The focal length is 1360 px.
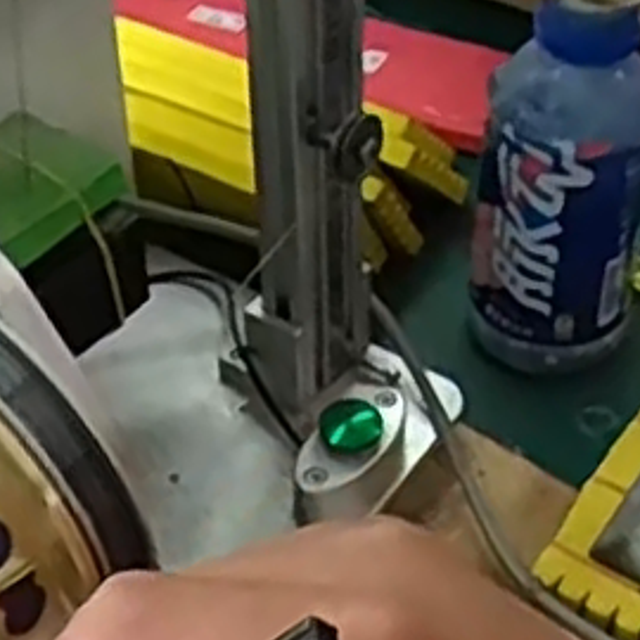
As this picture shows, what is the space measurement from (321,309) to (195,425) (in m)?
0.069

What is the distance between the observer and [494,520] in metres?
0.502

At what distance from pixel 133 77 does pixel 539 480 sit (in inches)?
10.38

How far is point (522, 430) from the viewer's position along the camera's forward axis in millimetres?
542

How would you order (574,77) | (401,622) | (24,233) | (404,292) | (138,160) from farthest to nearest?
(404,292), (138,160), (574,77), (24,233), (401,622)

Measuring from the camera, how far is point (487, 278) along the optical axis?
56.1cm

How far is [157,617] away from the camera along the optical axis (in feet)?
0.838

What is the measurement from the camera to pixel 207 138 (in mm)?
572

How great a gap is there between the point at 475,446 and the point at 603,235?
0.323 feet

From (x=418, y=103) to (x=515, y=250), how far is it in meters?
0.202

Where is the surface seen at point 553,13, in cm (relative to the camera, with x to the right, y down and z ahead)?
(8.6, -11.3, 49.4)

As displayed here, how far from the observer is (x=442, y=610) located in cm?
25.6

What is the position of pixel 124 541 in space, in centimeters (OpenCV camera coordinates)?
(-4.4, 5.0, 31.4)

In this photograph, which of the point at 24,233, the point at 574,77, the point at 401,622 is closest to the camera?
the point at 401,622

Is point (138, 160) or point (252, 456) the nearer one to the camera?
point (252, 456)

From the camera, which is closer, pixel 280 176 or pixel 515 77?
pixel 280 176

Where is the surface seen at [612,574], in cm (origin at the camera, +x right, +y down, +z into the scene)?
(10.4, 9.1, 48.1)

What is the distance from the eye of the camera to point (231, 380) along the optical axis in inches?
21.34

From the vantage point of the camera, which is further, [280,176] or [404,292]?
[404,292]

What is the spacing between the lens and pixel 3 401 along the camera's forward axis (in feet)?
0.975

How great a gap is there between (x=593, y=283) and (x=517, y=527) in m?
0.103

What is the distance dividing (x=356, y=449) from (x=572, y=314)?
0.122 m

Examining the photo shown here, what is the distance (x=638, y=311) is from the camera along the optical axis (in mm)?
590
